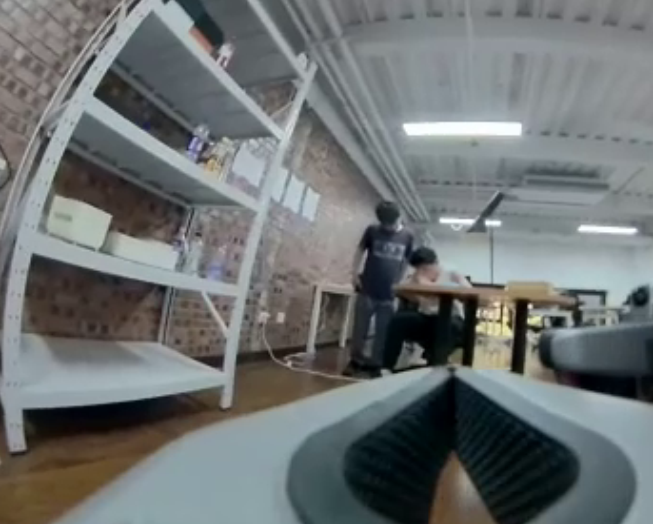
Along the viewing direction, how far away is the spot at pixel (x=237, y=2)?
44.1 in
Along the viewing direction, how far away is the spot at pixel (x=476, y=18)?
60.2 in
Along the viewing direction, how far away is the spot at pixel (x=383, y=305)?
84.1 in
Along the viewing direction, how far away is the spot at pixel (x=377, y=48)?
76.8 in
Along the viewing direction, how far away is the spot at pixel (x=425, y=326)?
77.4 in
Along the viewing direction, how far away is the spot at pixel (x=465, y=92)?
94.5 in
